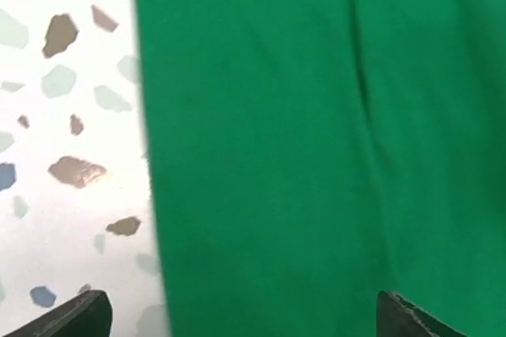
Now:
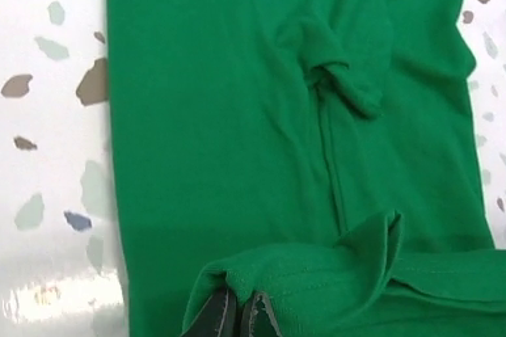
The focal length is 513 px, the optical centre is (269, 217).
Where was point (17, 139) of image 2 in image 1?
out of view
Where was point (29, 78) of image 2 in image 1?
out of view
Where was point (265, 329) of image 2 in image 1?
on the gripper
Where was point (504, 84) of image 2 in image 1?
out of view
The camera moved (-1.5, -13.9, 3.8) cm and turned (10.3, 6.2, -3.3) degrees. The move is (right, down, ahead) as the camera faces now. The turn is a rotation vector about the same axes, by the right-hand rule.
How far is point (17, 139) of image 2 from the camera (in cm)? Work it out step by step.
Match in image 1: out of view, so can't triangulate
Depth by eye ≈ 20.5 cm
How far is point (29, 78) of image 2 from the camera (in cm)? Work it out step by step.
Match in image 1: out of view, so can't triangulate
Depth by eye ≈ 21.3 cm
